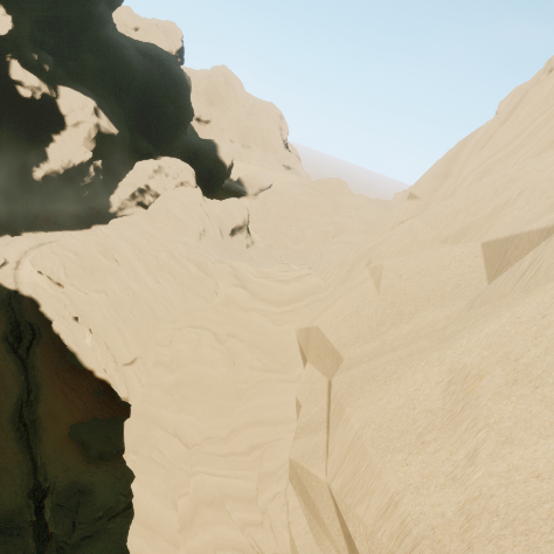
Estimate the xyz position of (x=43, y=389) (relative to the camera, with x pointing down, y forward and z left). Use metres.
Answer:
(10.77, 33.32, 22.20)

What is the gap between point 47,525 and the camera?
2544cm

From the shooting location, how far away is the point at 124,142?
6572 centimetres

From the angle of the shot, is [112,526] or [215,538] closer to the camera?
[215,538]

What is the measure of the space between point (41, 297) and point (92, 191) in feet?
76.6

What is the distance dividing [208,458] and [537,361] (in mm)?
11323

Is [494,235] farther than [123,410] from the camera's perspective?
No

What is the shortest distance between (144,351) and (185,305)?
238 inches

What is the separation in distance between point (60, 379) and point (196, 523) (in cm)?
3162

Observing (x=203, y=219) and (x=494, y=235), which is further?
(x=203, y=219)

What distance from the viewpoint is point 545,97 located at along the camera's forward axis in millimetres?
7232

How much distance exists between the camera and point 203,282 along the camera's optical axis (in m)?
39.2

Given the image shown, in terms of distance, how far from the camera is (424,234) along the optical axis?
464 centimetres

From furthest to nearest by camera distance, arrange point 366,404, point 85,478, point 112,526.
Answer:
point 85,478
point 112,526
point 366,404

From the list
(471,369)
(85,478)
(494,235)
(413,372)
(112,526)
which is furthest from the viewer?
(85,478)

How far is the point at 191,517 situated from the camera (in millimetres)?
9969

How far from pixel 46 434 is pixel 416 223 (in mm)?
37004

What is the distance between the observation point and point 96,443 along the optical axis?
31.6 metres

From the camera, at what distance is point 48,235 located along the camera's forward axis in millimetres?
52900

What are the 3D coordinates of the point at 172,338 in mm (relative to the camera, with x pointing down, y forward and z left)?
(3177, 18533, 5371)

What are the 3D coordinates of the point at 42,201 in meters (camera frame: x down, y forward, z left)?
(-10.82, 53.14, 34.23)

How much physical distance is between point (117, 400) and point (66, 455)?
6.24 m

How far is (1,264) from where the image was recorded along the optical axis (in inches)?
1698
